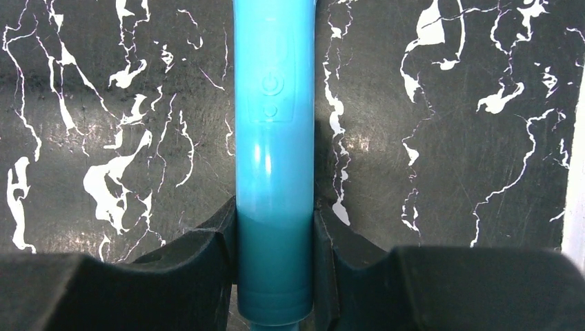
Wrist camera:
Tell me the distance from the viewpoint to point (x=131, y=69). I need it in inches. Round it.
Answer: 6 in
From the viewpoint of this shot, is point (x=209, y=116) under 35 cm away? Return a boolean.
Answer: true
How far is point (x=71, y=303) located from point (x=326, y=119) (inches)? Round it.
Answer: 5 in
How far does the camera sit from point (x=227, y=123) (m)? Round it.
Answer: 0.16 m
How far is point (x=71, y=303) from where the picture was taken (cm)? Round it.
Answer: 3 cm
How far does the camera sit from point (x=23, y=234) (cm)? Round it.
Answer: 17 cm
